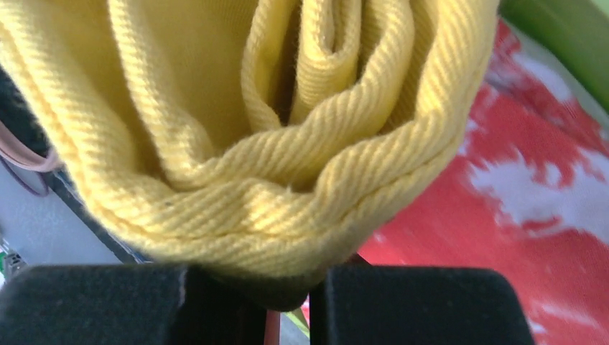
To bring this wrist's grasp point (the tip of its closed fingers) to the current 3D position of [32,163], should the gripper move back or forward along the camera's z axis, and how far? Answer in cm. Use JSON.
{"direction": "forward", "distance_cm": 16.3}

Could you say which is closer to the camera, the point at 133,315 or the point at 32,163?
the point at 133,315

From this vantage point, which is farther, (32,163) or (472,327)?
(32,163)

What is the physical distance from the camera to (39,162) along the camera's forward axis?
0.314 meters

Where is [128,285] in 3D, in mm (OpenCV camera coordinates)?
(-19, 12, 32)

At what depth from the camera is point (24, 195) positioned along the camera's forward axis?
2.035 ft

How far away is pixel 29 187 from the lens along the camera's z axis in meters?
0.597

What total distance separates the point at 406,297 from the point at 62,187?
0.666 metres

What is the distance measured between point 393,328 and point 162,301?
0.074 feet

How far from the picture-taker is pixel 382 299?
0.031 m

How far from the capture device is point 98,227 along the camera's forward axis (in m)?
0.532

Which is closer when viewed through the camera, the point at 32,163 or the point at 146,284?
the point at 146,284

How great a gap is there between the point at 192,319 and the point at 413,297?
0.87 inches

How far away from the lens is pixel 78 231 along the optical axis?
1.882 ft

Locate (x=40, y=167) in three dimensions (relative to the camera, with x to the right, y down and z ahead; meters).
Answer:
(-0.271, -0.003, 0.310)

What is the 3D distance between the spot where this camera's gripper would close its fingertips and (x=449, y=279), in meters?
0.119

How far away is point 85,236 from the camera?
1.864ft

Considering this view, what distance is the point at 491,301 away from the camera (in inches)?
1.23

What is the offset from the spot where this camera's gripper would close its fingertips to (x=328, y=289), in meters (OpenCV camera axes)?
(0.008, -0.007, -0.118)

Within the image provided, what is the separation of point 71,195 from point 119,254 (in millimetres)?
131

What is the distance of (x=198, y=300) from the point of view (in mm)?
32

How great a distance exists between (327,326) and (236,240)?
2.8 centimetres

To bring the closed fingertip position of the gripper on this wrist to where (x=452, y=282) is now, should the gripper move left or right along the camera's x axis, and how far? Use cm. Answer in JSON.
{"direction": "right", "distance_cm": 2.0}

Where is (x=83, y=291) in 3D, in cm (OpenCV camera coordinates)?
(-2.3, 1.2, 3.1)
